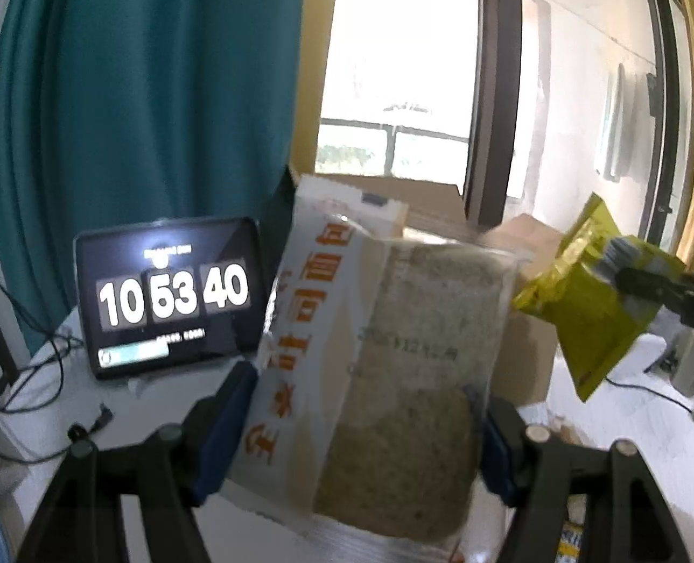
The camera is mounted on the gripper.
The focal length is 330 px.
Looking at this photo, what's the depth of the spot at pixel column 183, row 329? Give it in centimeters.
35.4 cm.
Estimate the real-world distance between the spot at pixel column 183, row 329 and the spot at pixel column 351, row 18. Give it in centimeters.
203.3 cm.
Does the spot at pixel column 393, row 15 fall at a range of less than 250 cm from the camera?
Yep.
